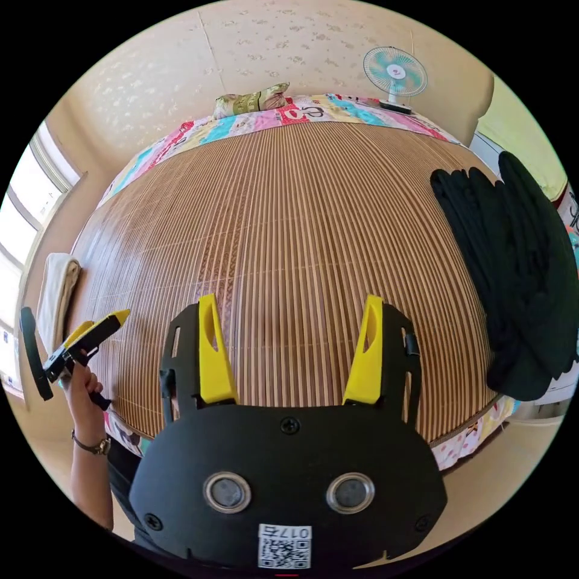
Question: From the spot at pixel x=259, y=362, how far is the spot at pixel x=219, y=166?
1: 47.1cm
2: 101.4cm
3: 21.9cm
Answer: 1

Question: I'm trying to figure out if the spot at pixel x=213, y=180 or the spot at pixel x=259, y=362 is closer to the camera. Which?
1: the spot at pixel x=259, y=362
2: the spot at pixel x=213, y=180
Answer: 1

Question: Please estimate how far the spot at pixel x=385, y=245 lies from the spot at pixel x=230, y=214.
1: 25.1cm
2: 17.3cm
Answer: 1

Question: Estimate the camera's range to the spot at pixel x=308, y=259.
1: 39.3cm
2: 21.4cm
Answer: 2

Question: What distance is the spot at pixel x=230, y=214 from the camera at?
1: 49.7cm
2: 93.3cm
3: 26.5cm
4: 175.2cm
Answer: 3

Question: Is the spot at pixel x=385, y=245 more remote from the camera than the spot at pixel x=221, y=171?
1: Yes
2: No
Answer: 2

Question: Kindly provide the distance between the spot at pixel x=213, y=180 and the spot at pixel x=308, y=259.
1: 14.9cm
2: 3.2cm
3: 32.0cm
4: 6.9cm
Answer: 3

